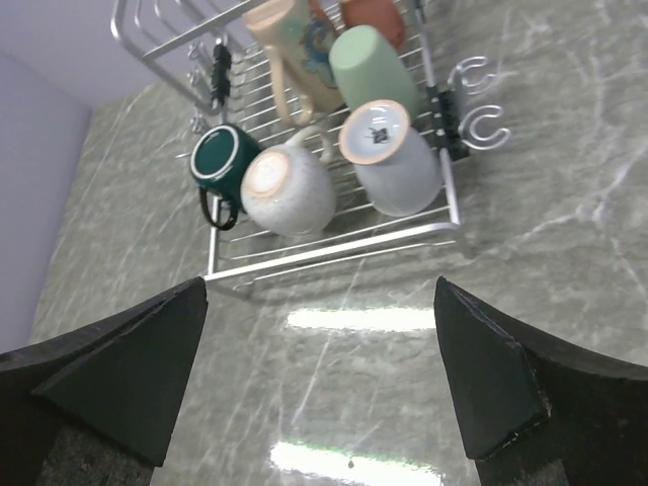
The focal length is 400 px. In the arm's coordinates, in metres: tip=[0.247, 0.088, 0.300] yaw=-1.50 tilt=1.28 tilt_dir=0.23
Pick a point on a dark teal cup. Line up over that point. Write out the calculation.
Dark teal cup: pixel (224, 154)
Spot straight below the gripper: (467, 355)
Offset right in the picture ≈ -0.217 m
Offset up in the picture ≈ 0.216 m
Picture right, in the arm's axes = (cos(yaw), sin(yaw)) = (cos(-1.50), sin(-1.50)) = (0.071, -0.997)
Picture up, in the arm's axes = (-sin(yaw), cos(yaw)) = (0.997, 0.071)
Move = offset right × picture right + offset up × picture up = -0.217 × (0.071, -0.997) + 0.216 × (0.997, 0.071) = (0.200, 0.232) m
Goal = tip + move = (0.247, 0.088) + (0.200, 0.232) = (0.447, 0.320) m
Distance to move = √(0.200² + 0.232²) = 0.306 m
Already lined up (within 0.02 m)? 0.306 ≥ 0.02, so no
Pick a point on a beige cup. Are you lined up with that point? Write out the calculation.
Beige cup: pixel (296, 34)
Spot straight below the gripper: (467, 355)
Offset right in the picture ≈ -0.107 m
Offset up in the picture ≈ 0.312 m
Picture right, in the arm's axes = (cos(yaw), sin(yaw)) = (cos(-1.50), sin(-1.50)) = (0.071, -0.997)
Picture up, in the arm's axes = (-sin(yaw), cos(yaw)) = (0.997, 0.071)
Move = offset right × picture right + offset up × picture up = -0.107 × (0.071, -0.997) + 0.312 × (0.997, 0.071) = (0.303, 0.129) m
Goal = tip + move = (0.247, 0.088) + (0.303, 0.129) = (0.550, 0.217) m
Distance to move = √(0.303² + 0.129²) = 0.329 m
Lined up (within 0.02 m)? 0.329 ≥ 0.02, so no
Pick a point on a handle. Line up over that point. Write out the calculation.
Handle: pixel (277, 70)
Spot straight below the gripper: (467, 355)
Offset right in the picture ≈ -0.141 m
Offset up in the picture ≈ 0.297 m
Picture right, in the arm's axes = (cos(yaw), sin(yaw)) = (cos(-1.50), sin(-1.50)) = (0.071, -0.997)
Picture up, in the arm's axes = (-sin(yaw), cos(yaw)) = (0.997, 0.071)
Move = offset right × picture right + offset up × picture up = -0.141 × (0.071, -0.997) + 0.297 × (0.997, 0.071) = (0.286, 0.162) m
Goal = tip + move = (0.247, 0.088) + (0.286, 0.162) = (0.533, 0.250) m
Distance to move = √(0.286² + 0.162²) = 0.329 m
Already lined up (within 0.02 m)? 0.329 ≥ 0.02, so no
